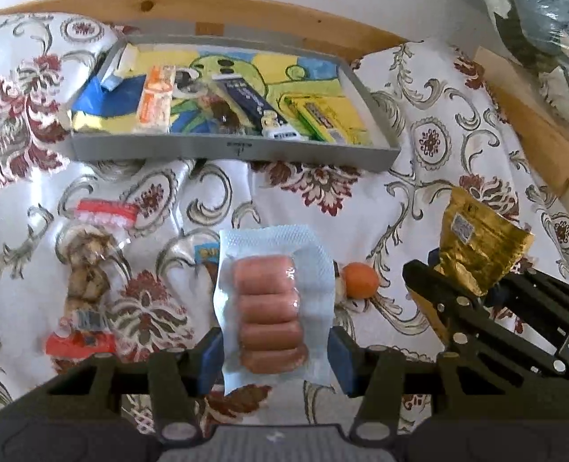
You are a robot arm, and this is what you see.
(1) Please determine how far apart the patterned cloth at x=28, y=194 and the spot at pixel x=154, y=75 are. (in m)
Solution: 0.199
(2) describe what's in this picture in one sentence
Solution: A black gripper is over a floral-patterned cloth with a clear pack of sausage-like items between its fingers, other wrapped items around it, and a grey-rimmed tray of packets behind.
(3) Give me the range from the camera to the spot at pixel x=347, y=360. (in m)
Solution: 0.102
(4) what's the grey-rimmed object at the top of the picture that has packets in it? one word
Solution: Tray
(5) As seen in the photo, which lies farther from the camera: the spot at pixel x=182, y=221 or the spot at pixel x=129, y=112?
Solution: spot at pixel x=129, y=112
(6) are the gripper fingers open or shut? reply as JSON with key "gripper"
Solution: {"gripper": "open"}
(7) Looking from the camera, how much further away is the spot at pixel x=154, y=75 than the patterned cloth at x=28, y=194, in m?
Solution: 0.100
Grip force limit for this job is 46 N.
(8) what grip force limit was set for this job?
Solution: 46 N
